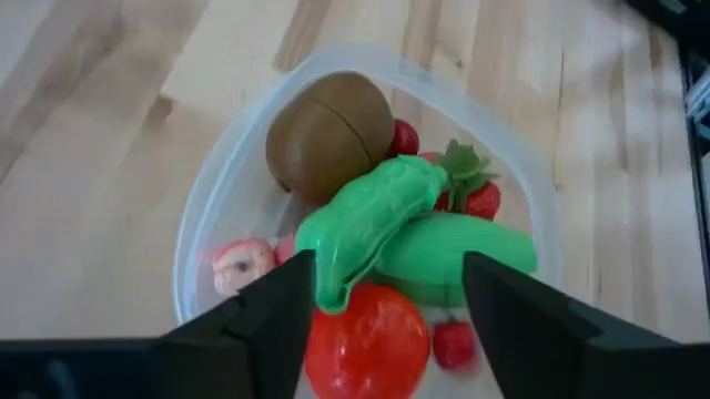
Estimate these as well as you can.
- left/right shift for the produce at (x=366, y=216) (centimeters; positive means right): -0.7
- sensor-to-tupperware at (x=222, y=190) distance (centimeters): 17.3
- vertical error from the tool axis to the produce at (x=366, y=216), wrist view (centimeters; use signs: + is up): 0.7
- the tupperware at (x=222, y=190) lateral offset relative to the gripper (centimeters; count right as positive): -7.6
